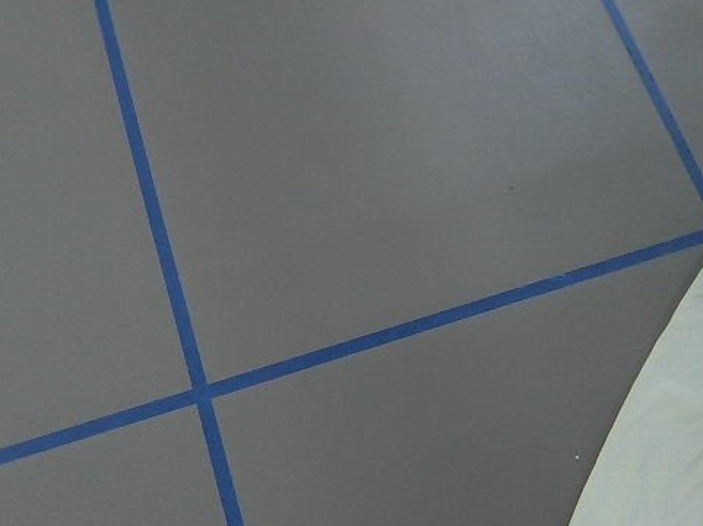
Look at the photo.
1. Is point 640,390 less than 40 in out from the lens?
yes
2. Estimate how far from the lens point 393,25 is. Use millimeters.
Point 393,25 sits 556 mm from the camera.
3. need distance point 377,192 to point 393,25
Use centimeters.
Straight-line distance, point 377,192 to point 393,25: 14.8 cm.
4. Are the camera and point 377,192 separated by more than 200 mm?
yes
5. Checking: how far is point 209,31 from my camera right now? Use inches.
Point 209,31 has a depth from the camera of 21.5 in.
